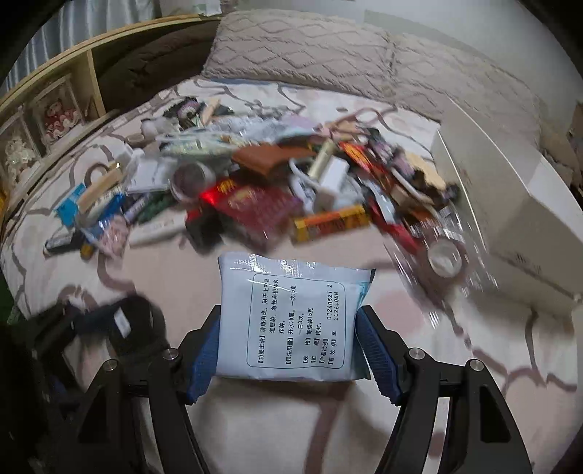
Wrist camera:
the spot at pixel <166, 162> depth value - 23.3 cm
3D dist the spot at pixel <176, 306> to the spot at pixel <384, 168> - 25.0 cm
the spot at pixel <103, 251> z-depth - 16.7 cm
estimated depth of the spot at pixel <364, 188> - 22.0 cm
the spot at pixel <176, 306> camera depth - 15.0 cm
